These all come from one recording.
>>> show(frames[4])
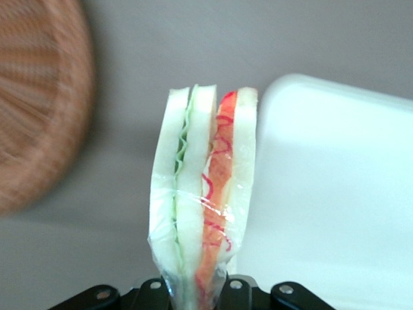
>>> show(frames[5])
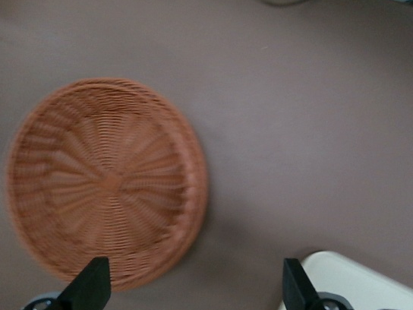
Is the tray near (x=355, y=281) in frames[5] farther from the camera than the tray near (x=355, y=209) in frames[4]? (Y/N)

Y

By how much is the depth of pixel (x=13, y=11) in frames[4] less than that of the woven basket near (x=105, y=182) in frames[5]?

18.5cm

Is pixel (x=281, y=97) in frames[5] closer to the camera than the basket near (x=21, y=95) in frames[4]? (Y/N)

N

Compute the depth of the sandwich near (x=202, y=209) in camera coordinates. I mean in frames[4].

around 12.1cm

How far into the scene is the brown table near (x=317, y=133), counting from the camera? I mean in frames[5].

around 41.4cm

